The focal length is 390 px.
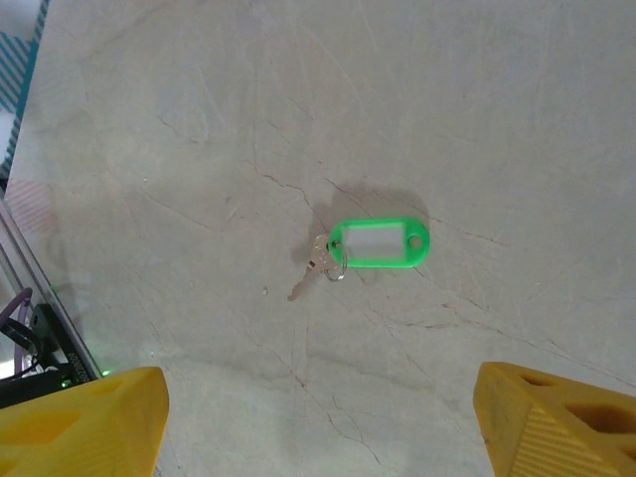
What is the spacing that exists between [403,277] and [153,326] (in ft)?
0.643

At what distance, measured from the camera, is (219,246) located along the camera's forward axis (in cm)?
24.2

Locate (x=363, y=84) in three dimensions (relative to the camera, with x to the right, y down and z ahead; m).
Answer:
(0.024, -0.073, 0.184)

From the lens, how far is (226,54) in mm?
236

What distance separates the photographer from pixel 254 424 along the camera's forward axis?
22.6 centimetres

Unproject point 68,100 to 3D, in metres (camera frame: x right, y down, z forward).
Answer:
(-0.225, -0.128, 0.355)

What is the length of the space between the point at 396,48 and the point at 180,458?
28.5cm

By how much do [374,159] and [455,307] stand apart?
0.075 meters

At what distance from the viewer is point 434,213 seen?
0.165 m

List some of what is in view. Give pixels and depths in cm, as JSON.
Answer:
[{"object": "key", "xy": [316, 266], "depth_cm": 20.0}, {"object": "bright green tag", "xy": [380, 243], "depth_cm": 17.9}]

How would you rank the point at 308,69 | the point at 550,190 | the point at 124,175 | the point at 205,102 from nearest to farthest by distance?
the point at 550,190 → the point at 308,69 → the point at 205,102 → the point at 124,175

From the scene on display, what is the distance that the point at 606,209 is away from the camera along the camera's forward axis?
13.2 cm

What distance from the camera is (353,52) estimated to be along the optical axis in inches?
7.34

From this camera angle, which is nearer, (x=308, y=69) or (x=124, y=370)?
(x=308, y=69)

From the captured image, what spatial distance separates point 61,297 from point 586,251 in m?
0.411

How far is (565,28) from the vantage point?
138mm

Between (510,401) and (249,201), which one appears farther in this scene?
(249,201)

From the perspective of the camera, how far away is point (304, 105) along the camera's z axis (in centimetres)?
20.3
